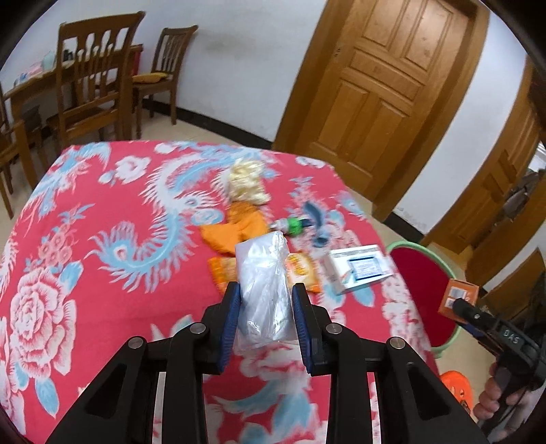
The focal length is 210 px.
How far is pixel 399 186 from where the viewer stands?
46.48 inches

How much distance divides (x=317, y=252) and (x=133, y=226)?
219 mm

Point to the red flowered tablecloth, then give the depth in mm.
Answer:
(102, 273), 154 mm

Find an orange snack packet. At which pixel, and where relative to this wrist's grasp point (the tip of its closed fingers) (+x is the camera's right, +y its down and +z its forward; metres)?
(300, 270), offset (0.032, 0.000, 0.069)

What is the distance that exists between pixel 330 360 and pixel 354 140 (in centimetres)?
159.3

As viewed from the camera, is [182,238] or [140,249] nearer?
[140,249]

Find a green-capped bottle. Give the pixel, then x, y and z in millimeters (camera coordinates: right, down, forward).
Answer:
(290, 225), at (26, -9, 243)

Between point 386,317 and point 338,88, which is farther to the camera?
point 338,88

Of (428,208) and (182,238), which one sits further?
(428,208)

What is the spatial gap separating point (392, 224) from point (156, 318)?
158.0 centimetres

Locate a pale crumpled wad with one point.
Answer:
[246,184]

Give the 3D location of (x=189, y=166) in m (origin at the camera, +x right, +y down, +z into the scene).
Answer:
(-0.121, -0.104, 0.296)

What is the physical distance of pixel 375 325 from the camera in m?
0.203

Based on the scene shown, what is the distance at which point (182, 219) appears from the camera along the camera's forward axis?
227 mm

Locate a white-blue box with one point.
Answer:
[358, 270]

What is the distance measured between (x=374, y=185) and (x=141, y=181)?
1.604m

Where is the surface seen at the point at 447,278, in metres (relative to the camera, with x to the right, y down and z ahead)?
(0.406, 0.102, 0.341)

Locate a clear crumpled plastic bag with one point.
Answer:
(263, 287)

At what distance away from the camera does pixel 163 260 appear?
0.187m

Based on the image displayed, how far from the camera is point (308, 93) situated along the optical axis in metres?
1.176

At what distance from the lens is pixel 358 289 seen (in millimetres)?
229

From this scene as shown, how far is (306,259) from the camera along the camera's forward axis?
0.696 feet

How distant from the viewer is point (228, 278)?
0.182 meters
